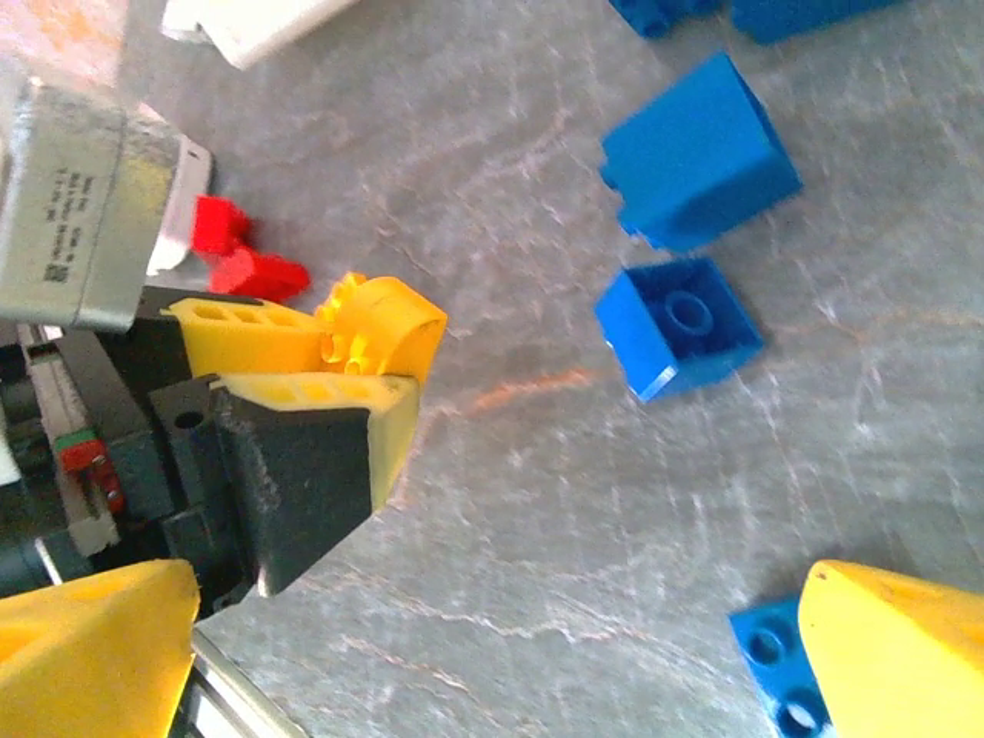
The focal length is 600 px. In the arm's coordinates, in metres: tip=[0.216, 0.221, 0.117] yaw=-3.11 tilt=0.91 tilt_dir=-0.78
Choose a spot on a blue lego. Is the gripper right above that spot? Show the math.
Blue lego: pixel (698, 162)
Where the gripper would land: (737, 532)
Gap right in the image ≈ 0.009 m (measured in the arm's xy plane; from this camera angle, the point appears left of the landing spot)
Gap up in the image ≈ 0.095 m
Image right, in the arm's axes = (cos(yaw), sin(yaw)) = (cos(-3.11), sin(-3.11)) = (-1.000, -0.032)
Image up, in the arm's axes = (-sin(yaw), cos(yaw)) = (0.032, -1.000)
Move = gap right × image right + gap up × image up = 0.009 × (-1.000, -0.032) + 0.095 × (0.032, -1.000) = (-0.006, -0.095) m
Target = tip + move = (0.216, 0.221) + (-0.006, -0.095) = (0.210, 0.126) m
Length of the move = √((-0.006)² + (-0.095)²) = 0.095 m
Lined up (within 0.02 m)? 0.095 ≥ 0.02, so no
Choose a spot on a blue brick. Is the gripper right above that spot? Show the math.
Blue brick: pixel (766, 631)
Where the gripper would land: (737, 532)
Gap right in the image ≈ 0.013 m
Gap up in the image ≈ -0.020 m
Image right, in the arm's axes = (cos(yaw), sin(yaw)) = (cos(-3.11), sin(-3.11)) = (-1.000, -0.032)
Image up, in the arm's axes = (-sin(yaw), cos(yaw)) = (0.032, -1.000)
Move = gap right × image right + gap up × image up = 0.013 × (-1.000, -0.032) + (-0.020) × (0.032, -1.000) = (-0.014, 0.020) m
Target = tip + move = (0.216, 0.221) + (-0.014, 0.020) = (0.202, 0.241) m
Length of the move = √((-0.014)² + 0.020²) = 0.024 m
Lined up (within 0.02 m)? 0.024 ≥ 0.02, so no
